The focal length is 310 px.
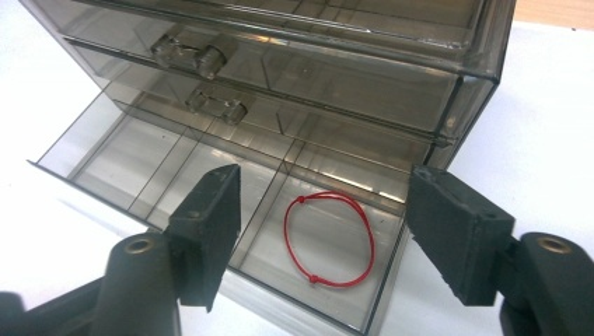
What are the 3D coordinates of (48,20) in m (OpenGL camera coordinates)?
(-0.143, 0.085, -0.175)

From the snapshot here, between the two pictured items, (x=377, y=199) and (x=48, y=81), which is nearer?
(x=377, y=199)

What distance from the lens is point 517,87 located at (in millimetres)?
208

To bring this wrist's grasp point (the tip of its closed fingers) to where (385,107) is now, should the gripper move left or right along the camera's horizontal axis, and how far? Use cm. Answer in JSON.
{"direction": "right", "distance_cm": 2.5}

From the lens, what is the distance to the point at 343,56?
0.104 meters

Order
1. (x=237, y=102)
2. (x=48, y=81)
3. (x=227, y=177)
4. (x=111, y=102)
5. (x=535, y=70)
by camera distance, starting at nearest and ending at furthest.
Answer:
(x=227, y=177) → (x=237, y=102) → (x=535, y=70) → (x=111, y=102) → (x=48, y=81)

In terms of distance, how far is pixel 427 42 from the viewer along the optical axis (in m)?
0.094

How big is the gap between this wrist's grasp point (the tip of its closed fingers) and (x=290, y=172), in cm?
8.2

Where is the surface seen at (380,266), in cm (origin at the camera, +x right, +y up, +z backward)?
(4.4, -5.2, -15.9)

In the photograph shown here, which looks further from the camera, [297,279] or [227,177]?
[297,279]

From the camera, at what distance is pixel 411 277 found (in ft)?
0.508

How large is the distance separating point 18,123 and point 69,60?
8.0 centimetres

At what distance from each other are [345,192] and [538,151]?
4.69 inches

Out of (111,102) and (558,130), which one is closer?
(558,130)

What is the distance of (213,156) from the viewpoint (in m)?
0.209

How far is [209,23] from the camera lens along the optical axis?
0.121 meters

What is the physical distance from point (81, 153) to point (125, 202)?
66mm

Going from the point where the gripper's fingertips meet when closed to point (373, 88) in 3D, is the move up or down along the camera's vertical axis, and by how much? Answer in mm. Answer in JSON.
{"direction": "up", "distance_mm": 35}

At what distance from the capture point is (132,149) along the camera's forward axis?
0.731 feet

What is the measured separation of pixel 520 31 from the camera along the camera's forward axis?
0.235m

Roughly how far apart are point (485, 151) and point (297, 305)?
144 mm

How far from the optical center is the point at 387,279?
0.156 m

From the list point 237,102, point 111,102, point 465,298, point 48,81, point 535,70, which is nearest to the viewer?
point 465,298

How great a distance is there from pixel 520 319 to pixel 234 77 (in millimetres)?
131

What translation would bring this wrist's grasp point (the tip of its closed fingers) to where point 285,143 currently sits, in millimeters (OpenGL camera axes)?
(-15, 20, -63)

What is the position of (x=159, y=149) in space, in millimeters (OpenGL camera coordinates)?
(-99, 13, -220)

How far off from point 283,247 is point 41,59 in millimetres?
321
